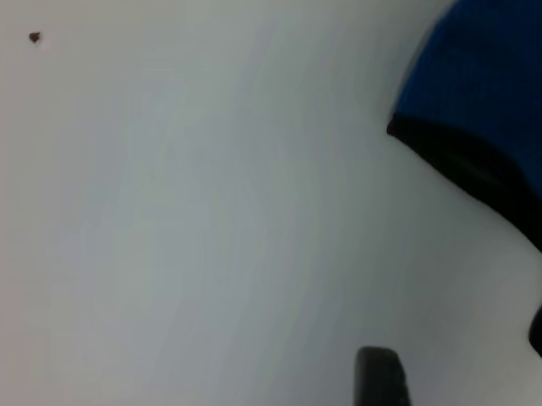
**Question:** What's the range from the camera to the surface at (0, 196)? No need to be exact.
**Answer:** 0.27 metres

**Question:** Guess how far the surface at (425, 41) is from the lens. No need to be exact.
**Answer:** 0.24 metres

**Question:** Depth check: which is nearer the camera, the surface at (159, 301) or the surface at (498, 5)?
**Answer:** the surface at (498, 5)

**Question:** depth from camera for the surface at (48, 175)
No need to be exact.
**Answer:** 0.26 metres

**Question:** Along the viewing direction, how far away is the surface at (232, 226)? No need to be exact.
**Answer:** 0.27 metres

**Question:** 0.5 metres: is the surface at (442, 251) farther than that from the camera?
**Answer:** no

